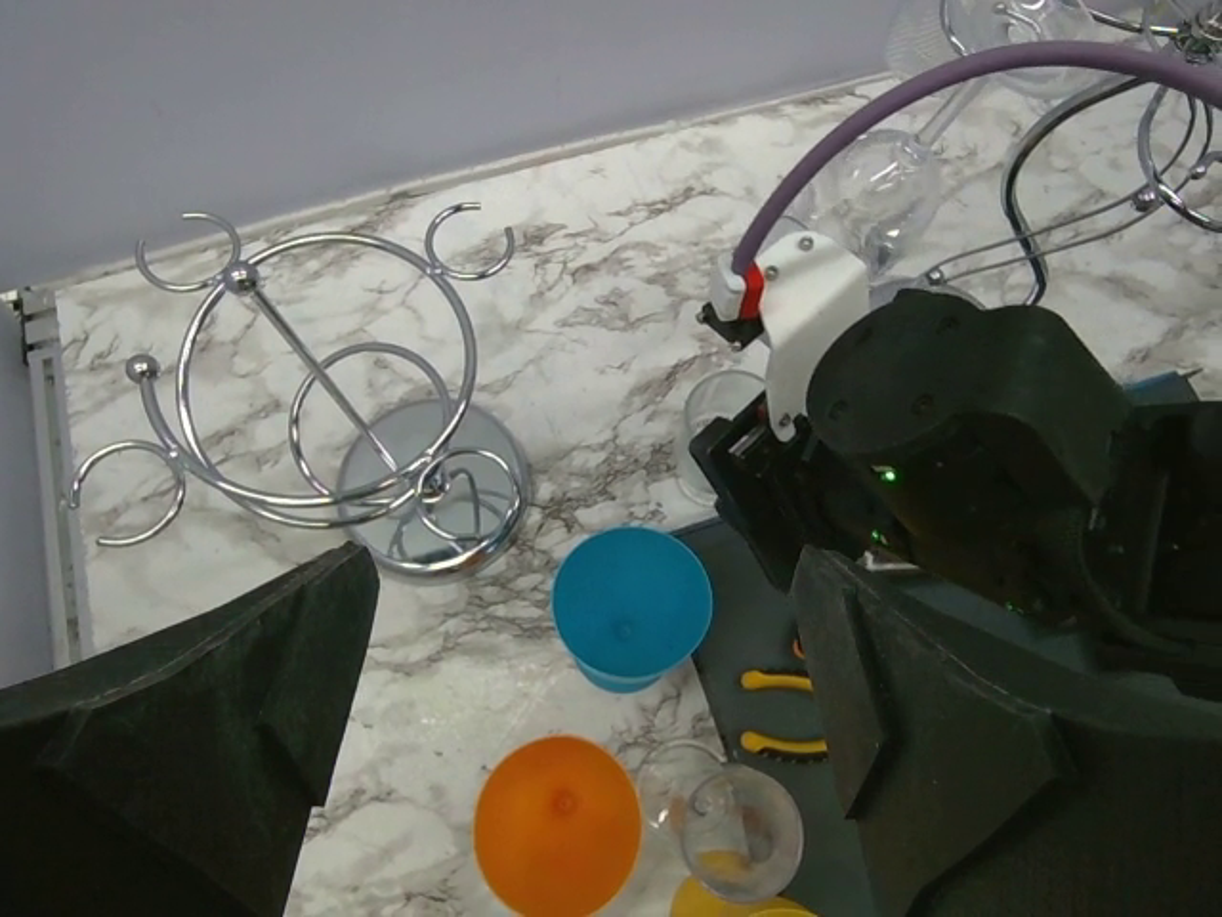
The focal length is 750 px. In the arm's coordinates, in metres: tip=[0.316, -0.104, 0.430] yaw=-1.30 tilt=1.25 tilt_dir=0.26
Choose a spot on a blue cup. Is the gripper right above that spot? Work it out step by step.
Blue cup: at (631, 591)
Going straight down, the gripper lands at: (584, 706)
Error right in the picture ≈ 0.027 m
Error up in the picture ≈ 0.058 m
Picture right, in the arm's axes = (cos(yaw), sin(yaw)) = (cos(-1.30), sin(-1.30)) = (0.267, -0.964)
Picture up, in the arm's axes = (-sin(yaw), cos(yaw)) = (0.964, 0.267)
Move = error right × picture right + error up × picture up = 0.027 × (0.267, -0.964) + 0.058 × (0.964, 0.267) = (0.063, -0.011) m
Target = tip + move = (0.316, -0.104) + (0.063, -0.011) = (0.379, -0.115) m
Distance to move = √(0.063² + (-0.011)²) = 0.064 m
Lined up (within 0.02 m)? 0.064 ≥ 0.02, so no
